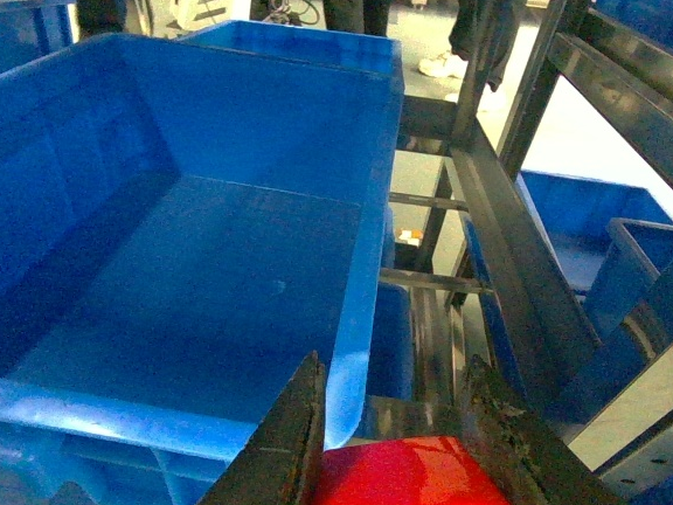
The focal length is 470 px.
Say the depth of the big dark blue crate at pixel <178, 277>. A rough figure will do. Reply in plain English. The depth is 19 inches.
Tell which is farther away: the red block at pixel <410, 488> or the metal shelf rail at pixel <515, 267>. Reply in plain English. I'd go with the metal shelf rail.
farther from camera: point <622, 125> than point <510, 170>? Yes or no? no
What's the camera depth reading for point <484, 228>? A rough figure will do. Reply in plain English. About 27 inches.
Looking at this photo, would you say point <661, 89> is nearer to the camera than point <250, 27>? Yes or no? yes
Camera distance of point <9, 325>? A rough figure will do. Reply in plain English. 16 inches.
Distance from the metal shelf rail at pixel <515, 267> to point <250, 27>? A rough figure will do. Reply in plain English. Estimated: 28 inches.
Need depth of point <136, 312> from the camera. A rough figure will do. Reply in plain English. Roughly 17 inches from the viewpoint.
